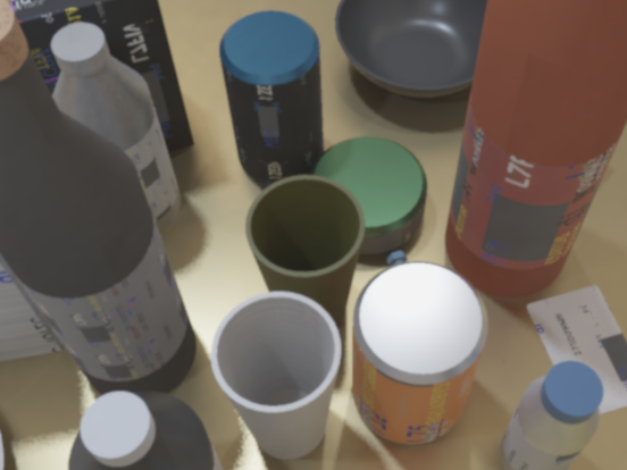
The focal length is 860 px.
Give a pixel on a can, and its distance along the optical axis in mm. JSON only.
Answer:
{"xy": [416, 350], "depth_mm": 453}

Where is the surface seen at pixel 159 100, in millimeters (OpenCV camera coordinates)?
(-110, -96, 613)

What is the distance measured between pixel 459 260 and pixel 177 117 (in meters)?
0.231

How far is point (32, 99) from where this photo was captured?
1.140 feet

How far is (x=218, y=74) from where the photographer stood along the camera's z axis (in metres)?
0.705

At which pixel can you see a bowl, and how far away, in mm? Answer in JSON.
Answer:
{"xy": [414, 27], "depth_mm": 719}

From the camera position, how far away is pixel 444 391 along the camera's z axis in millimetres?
462

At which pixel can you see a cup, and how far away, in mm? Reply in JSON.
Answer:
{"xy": [278, 369], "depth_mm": 534}

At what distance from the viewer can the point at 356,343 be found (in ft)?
1.529

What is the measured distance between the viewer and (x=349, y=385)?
56.1 centimetres

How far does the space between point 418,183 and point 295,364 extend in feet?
0.526

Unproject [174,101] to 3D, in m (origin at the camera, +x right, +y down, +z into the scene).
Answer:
(-0.100, -0.096, 0.619)

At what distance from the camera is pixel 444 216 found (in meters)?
0.626

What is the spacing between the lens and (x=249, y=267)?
60.9 cm

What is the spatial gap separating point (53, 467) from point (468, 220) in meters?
0.302

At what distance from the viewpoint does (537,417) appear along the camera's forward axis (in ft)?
1.485
